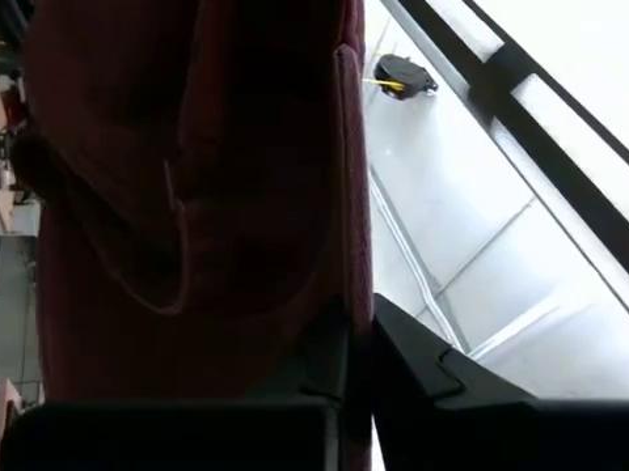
So how far away from us is pixel <173, 335> in this picture, in m? Number only.

0.15

depth of pixel <473, 238>
(in m) Number only.

2.57

From the camera's viewpoint, is pixel <585, 346> closer in than pixel <490, 192>?

Yes

distance from pixel <607, 52> to pixel <621, 89>, in m? Number only.

0.16

Straight-line distance, pixel <473, 238> to pixel <516, 215>, in m? Number only.

0.35

I need to know which of pixel <621, 89> and pixel <516, 215> is farther from the camera.

pixel <516, 215>

